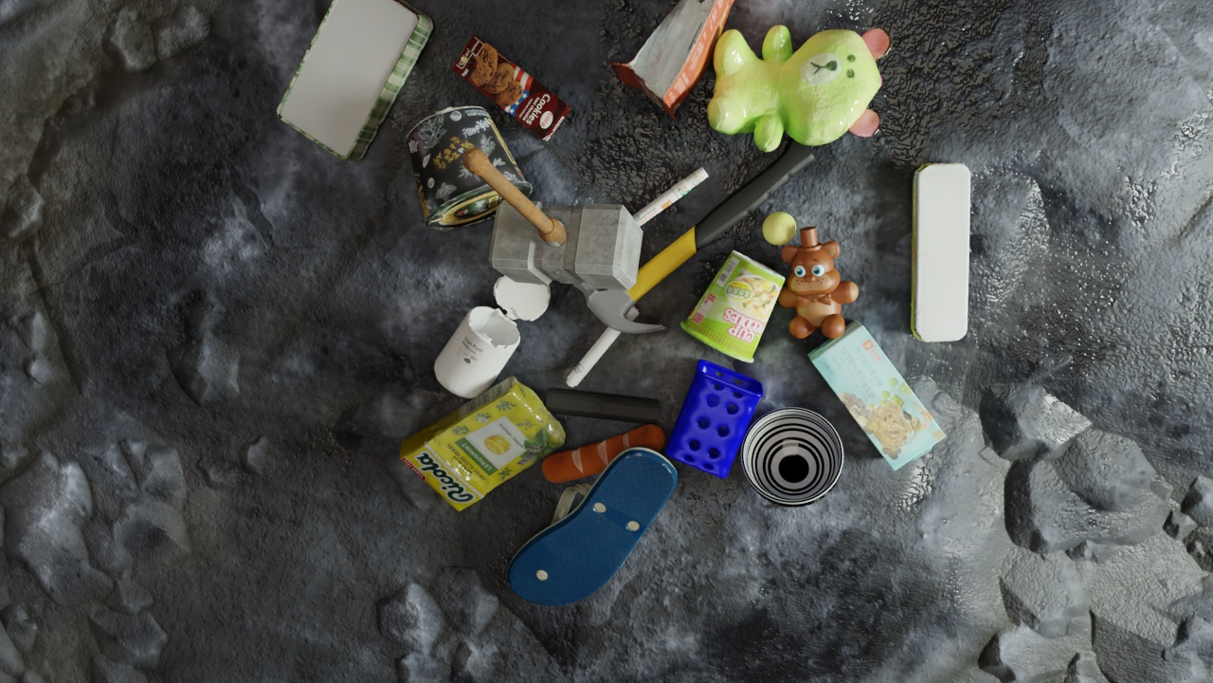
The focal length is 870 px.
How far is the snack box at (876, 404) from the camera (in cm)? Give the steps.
Edge pixels: (833, 339), (921, 456)
Actual span ≈ 17.7 cm
Span in pixels = √((921 − 833)² + (456 − 339)²) = 146 px
Depth = focal length × actual span ÷ span in pixels = 870 × 17.7 ÷ 146 = 105.5 cm
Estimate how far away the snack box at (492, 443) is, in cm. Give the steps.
Edge pixels: (423, 481), (542, 402)
Actual span ≈ 18.1 cm
Span in pixels = √((542 − 423)² + (481 − 402)²) = 143 px
Depth = focal length × actual span ÷ span in pixels = 870 × 18.1 ÷ 143 = 110.1 cm
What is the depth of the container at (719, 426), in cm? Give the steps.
Edge pixels: (733, 371), (694, 467)
Actual span ≈ 12.7 cm
Span in pixels = √((733 − 694)² + (467 − 371)²) = 104 px
Depth = focal length × actual span ÷ span in pixels = 870 × 12.7 ÷ 104 = 106.2 cm
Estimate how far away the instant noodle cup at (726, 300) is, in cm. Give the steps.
Edge pixels: (759, 262), (713, 348)
Actual span ≈ 11.6 cm
Span in pixels = √((759 − 713)² + (348 − 262)²) = 98 px
Depth = focal length × actual span ÷ span in pixels = 870 × 11.6 ÷ 98 = 103.0 cm
